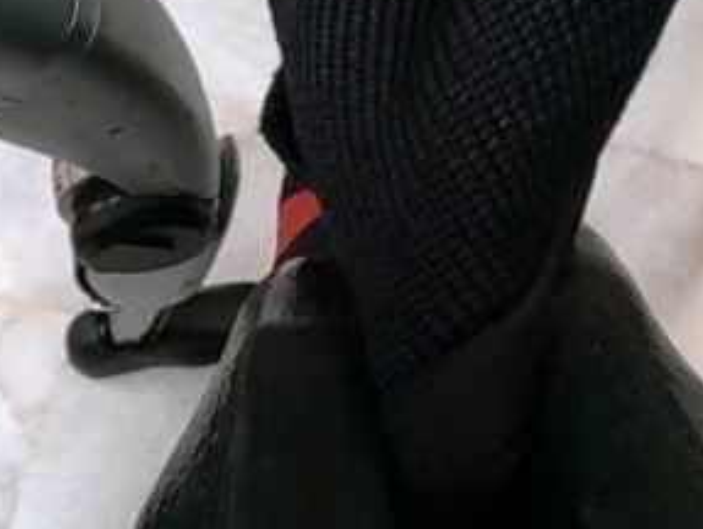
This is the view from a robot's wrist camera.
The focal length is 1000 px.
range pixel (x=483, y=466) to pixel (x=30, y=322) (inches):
34.3
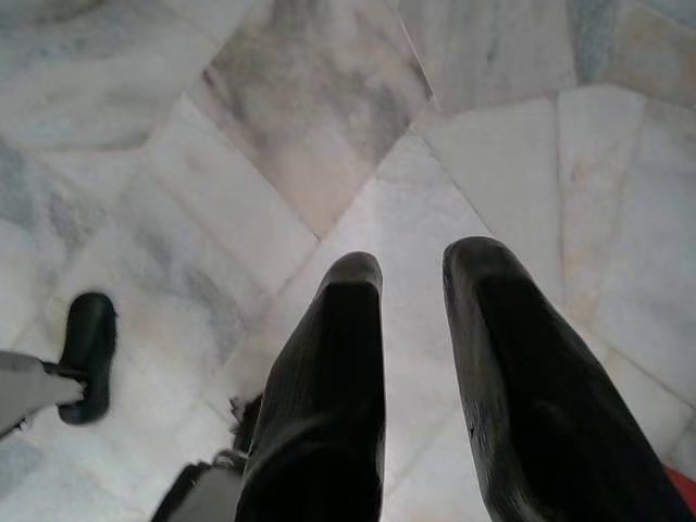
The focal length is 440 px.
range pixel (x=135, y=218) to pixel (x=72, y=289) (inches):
5.6
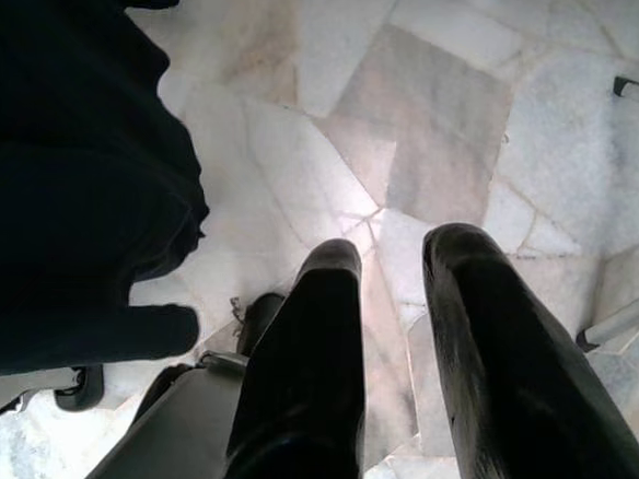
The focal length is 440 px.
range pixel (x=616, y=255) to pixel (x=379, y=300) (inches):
14.6
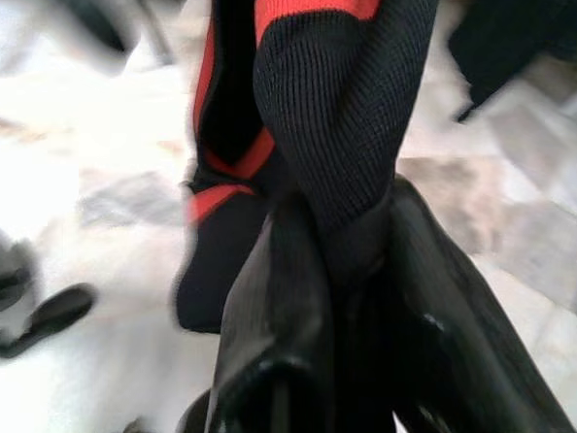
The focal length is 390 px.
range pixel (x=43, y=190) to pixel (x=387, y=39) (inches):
39.5
